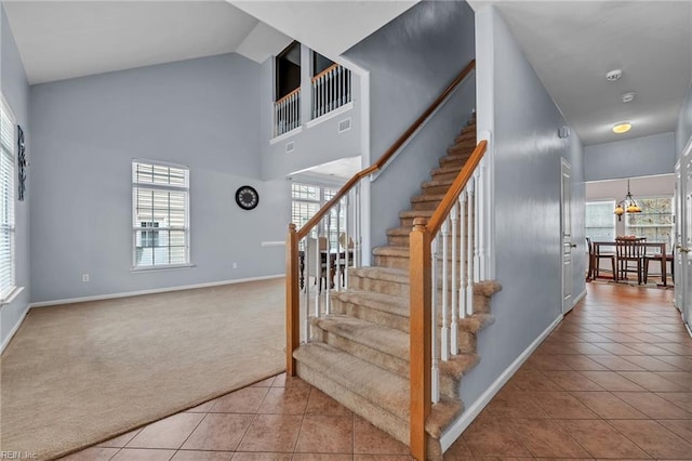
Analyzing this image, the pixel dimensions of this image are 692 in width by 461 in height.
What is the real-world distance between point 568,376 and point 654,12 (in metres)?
2.65

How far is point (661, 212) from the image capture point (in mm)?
7781

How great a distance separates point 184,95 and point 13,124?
9.40 feet

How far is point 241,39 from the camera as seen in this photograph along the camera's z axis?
20.4ft

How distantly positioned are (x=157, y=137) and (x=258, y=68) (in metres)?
2.92

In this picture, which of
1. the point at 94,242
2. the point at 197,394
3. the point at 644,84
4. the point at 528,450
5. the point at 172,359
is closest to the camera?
the point at 528,450

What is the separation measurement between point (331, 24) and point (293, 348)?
2510 millimetres

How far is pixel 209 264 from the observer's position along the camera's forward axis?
6270 millimetres

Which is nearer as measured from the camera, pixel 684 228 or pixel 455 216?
pixel 455 216

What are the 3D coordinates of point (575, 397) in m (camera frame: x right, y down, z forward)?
(1.52, 1.11, 2.10)

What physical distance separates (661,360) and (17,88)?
7.06 m

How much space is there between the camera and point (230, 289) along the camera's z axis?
5.87 m

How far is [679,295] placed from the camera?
4160 mm

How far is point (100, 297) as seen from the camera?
16.4 ft

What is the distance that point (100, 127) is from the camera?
197 inches

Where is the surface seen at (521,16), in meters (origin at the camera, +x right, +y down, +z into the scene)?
(1.26, -1.53, 2.27)

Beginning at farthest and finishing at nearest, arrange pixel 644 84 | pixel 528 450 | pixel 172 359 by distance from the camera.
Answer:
pixel 644 84, pixel 172 359, pixel 528 450

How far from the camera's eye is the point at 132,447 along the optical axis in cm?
162

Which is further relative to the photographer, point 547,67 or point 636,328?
point 636,328

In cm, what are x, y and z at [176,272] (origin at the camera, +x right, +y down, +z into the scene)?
(-312, 77, 584)

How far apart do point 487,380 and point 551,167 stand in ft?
8.64

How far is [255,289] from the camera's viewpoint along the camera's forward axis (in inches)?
231

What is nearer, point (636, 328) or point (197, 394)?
point (197, 394)
